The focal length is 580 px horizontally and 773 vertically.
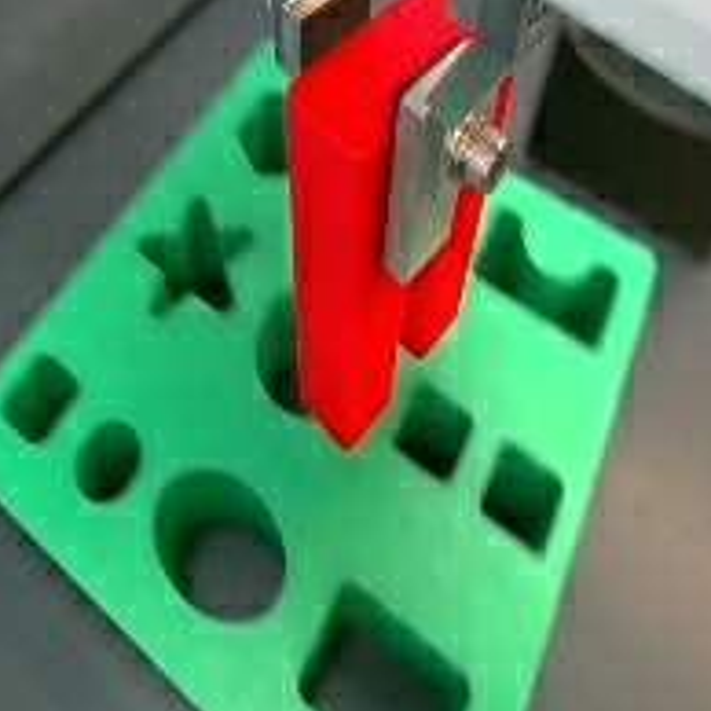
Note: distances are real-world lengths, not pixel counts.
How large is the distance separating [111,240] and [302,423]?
118mm

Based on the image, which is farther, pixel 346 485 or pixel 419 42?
pixel 346 485

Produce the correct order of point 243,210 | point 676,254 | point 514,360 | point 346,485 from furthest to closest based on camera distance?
point 676,254 > point 243,210 > point 514,360 > point 346,485

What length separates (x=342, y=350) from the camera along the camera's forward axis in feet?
0.53

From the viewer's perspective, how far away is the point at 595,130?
0.33 metres

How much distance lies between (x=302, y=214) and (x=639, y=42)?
88 millimetres

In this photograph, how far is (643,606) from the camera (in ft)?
0.86

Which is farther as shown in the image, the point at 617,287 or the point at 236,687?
the point at 617,287

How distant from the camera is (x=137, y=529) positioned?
21.6cm

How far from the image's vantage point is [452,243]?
0.18 m

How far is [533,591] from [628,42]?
0.577 feet

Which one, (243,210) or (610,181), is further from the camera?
(610,181)

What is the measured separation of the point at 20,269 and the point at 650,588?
0.35 meters

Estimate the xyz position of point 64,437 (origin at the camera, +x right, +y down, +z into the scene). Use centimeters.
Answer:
(-11.8, 2.5, 22.9)

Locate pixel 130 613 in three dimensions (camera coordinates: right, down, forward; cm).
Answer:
(-8.1, 6.9, 20.4)

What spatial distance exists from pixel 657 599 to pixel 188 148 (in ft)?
0.91

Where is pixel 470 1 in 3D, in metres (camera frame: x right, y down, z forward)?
(0.021, -0.047, 0.101)

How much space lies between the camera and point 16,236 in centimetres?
32.9

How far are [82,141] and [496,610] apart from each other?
0.32m

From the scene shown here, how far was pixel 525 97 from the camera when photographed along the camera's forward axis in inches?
15.41

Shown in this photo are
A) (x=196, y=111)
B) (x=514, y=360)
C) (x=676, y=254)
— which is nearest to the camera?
(x=514, y=360)

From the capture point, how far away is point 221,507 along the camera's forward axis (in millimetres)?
254

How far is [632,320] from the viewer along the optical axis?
26.1 centimetres
